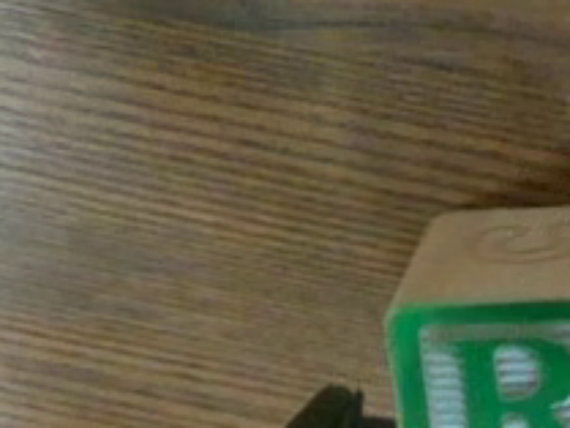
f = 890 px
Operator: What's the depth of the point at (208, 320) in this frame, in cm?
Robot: About 14.8 centimeters from the camera.
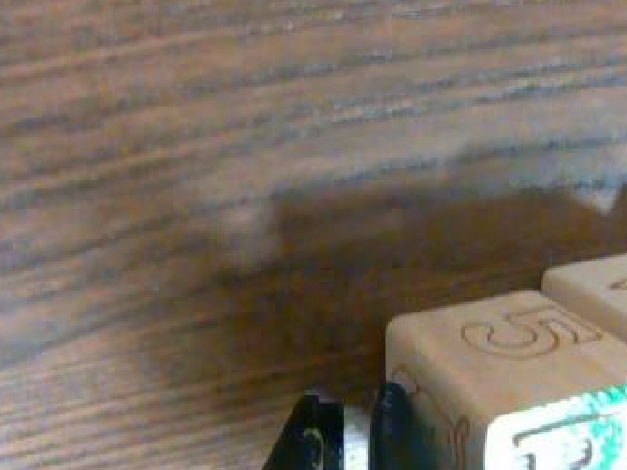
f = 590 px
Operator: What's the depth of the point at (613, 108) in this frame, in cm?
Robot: About 10.0 centimeters from the camera.
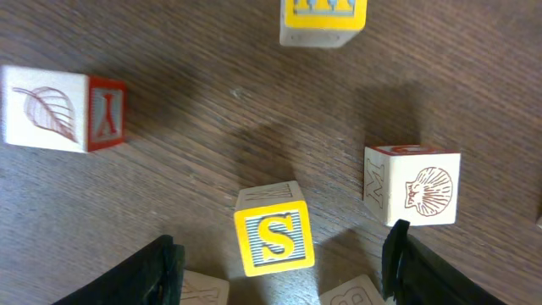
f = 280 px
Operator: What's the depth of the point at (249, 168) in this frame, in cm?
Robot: About 13.9 centimeters from the camera.
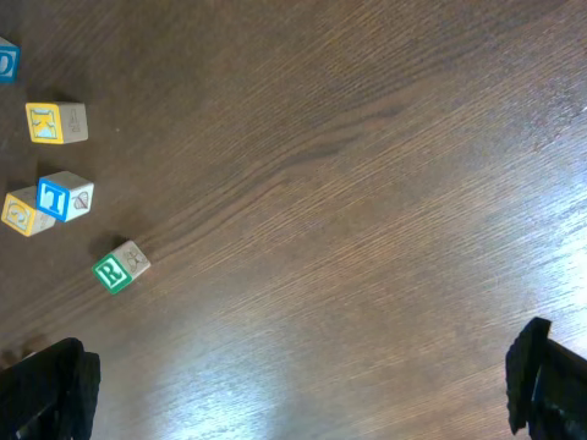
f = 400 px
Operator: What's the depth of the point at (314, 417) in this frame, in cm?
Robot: About 37.9 centimeters from the camera.
